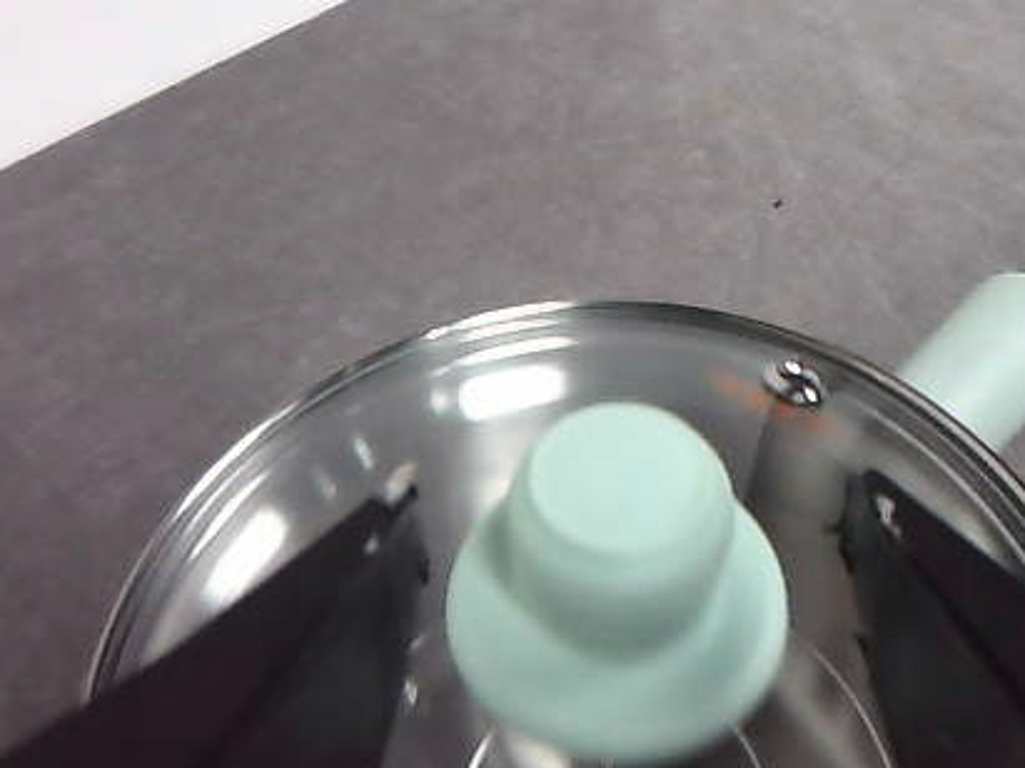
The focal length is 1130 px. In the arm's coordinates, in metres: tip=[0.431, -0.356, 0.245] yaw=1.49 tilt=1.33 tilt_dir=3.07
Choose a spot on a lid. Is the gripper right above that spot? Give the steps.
Lid: at (614, 577)
Where the gripper would land: (658, 756)
Error right in the picture ≈ -0.005 m
Error up in the picture ≈ 0.014 m
Picture right, in the arm's axes = (cos(yaw), sin(yaw)) = (cos(1.49), sin(1.49)) = (0.081, 0.997)
Picture up, in the arm's axes = (-sin(yaw), cos(yaw)) = (-0.997, 0.081)
Move = error right × picture right + error up × picture up = -0.005 × (0.081, 0.997) + 0.014 × (-0.997, 0.081) = (-0.014, -0.004) m
New position = tip + move = (0.431, -0.356) + (-0.014, -0.004) = (0.417, -0.360) m
Distance to move = √((-0.014)² + (-0.004)²) = 0.015 m
Lined up (within 0.02 m)? 0.015 < 0.02, so yes
